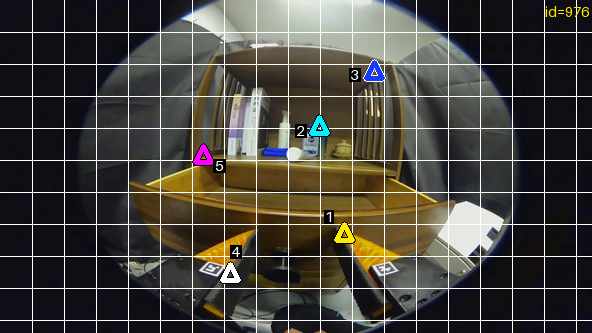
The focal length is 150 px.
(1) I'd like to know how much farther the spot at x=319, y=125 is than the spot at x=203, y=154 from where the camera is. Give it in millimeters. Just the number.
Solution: 270
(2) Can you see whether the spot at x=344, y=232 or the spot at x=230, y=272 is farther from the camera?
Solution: spot at x=344, y=232
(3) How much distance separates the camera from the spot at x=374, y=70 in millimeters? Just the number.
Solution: 354
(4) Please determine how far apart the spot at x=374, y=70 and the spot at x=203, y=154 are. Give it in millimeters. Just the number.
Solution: 631
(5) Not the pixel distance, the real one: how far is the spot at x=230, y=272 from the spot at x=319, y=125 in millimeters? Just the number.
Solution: 671
